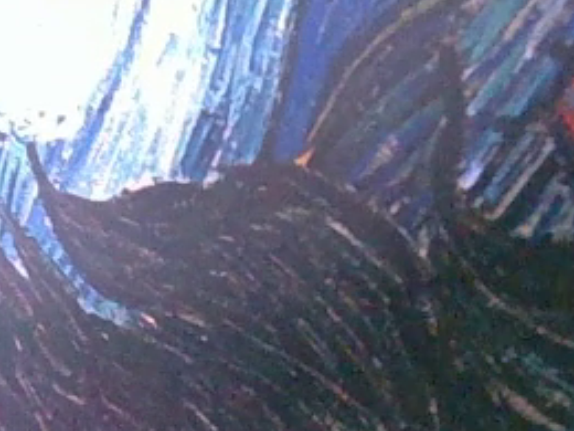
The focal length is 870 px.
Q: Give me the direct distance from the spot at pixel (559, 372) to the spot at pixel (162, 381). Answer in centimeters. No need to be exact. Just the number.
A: 4
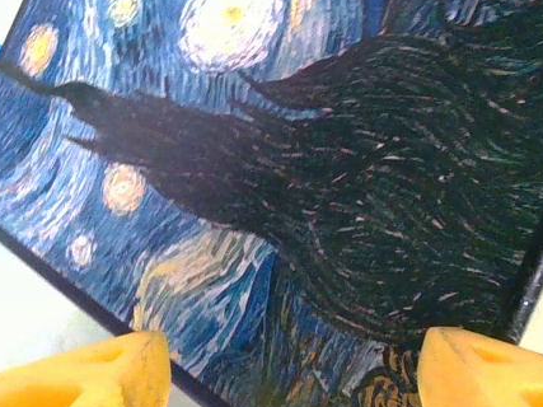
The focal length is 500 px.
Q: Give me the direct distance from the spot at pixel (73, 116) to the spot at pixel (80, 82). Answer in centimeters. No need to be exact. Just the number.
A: 1
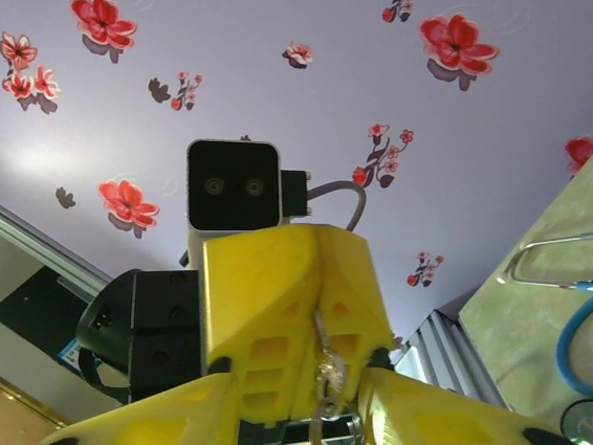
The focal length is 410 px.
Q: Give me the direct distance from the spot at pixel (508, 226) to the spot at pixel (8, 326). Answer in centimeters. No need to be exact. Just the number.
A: 92
